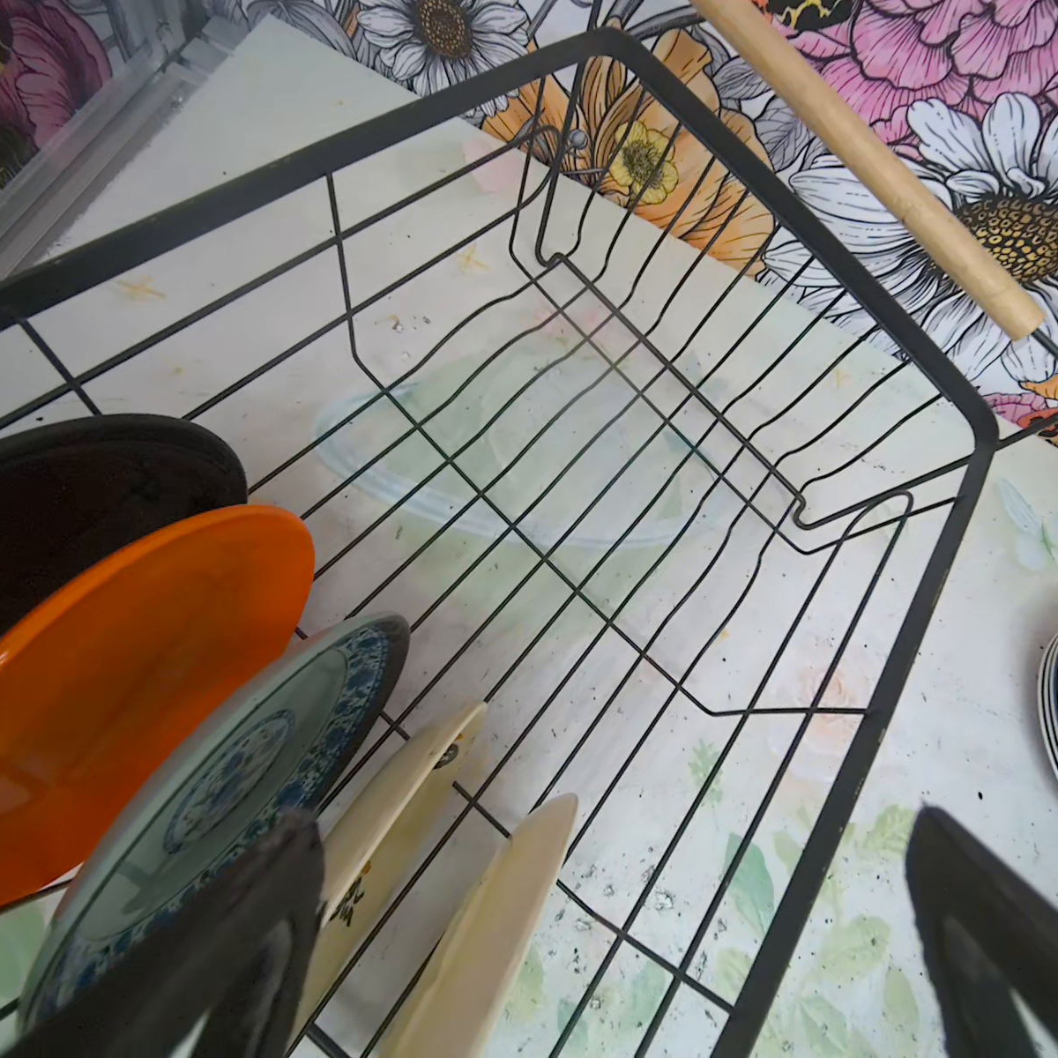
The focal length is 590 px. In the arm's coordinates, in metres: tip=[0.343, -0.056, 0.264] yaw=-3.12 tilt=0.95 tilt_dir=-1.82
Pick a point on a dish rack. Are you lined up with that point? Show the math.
Dish rack: at (596, 457)
Going straight down, the gripper lands at: (440, 825)
Error right in the picture ≈ 0.078 m
Error up in the picture ≈ 0.211 m
Picture right, in the arm's axes = (cos(yaw), sin(yaw)) = (cos(-3.12), sin(-3.12)) = (-1.000, -0.022)
Picture up, in the arm's axes = (-sin(yaw), cos(yaw)) = (0.022, -1.000)
Move = error right × picture right + error up × picture up = 0.078 × (-1.000, -0.022) + 0.211 × (0.022, -1.000) = (-0.073, -0.213) m
Goal = tip + move = (0.343, -0.056) + (-0.073, -0.213) = (0.270, -0.269) m
Length of the move = √((-0.073)² + (-0.213)²) = 0.225 m
Lined up (within 0.02 m)? 0.225 ≥ 0.02, so no
